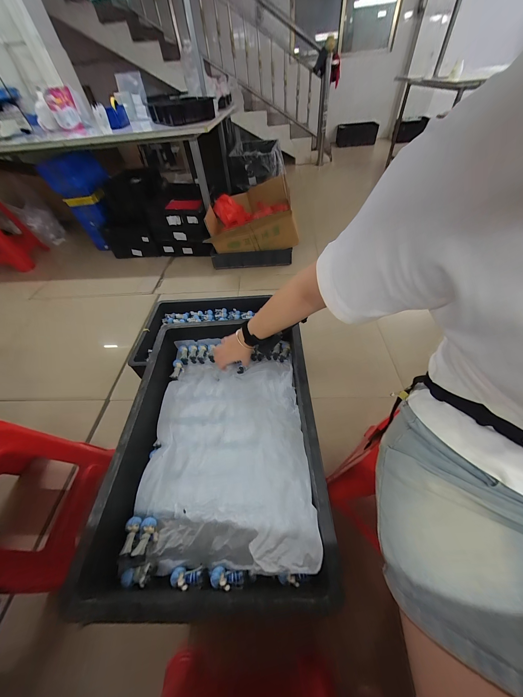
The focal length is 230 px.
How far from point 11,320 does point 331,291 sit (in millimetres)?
2118

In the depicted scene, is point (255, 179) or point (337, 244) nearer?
point (337, 244)

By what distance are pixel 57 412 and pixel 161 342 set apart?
727mm

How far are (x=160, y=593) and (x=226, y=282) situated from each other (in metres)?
1.412

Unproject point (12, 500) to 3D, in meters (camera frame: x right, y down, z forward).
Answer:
(-0.851, 0.519, 0.794)

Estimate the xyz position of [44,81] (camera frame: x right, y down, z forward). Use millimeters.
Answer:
(-1424, -1755, 1525)

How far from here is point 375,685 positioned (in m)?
0.534

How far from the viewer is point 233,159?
193.2 centimetres

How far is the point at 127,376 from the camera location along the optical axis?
3.703 feet

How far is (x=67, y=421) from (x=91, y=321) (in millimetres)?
806

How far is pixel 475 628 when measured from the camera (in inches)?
8.63

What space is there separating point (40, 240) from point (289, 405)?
8.020ft

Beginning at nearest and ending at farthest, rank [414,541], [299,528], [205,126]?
[414,541] → [299,528] → [205,126]

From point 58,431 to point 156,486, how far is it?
2.545 ft

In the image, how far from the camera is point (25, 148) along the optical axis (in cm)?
124.8

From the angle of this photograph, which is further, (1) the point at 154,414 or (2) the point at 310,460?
(1) the point at 154,414

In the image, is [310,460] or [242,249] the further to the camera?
[242,249]

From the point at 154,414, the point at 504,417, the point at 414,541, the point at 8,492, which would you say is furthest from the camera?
the point at 8,492

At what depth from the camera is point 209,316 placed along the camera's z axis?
109.5 cm

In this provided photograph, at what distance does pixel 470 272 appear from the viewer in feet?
0.539

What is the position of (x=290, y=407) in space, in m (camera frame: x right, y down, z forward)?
(0.073, 0.146, 0.580)

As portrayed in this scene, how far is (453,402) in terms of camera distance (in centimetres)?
31.5

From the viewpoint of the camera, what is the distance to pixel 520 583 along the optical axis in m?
0.229
